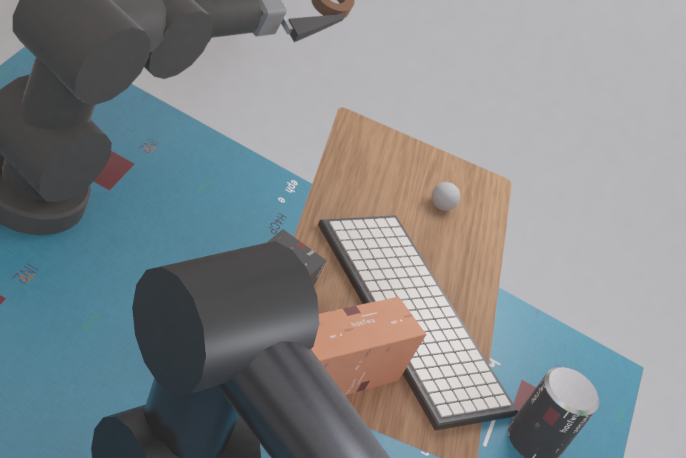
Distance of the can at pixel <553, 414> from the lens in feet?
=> 4.9 ft
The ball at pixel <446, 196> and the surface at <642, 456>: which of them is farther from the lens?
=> the surface at <642, 456>
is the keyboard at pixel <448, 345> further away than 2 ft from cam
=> yes
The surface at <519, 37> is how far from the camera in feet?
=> 12.4 ft
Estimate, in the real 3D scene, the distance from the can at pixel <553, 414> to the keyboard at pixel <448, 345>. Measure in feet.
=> 0.6 ft
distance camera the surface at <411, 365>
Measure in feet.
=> 5.2 ft
